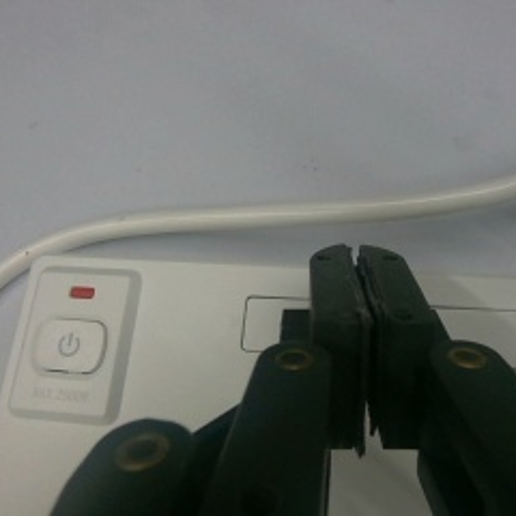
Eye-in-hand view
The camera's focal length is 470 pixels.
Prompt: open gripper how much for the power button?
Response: 1.2 cm

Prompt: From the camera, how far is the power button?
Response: 11.9 cm

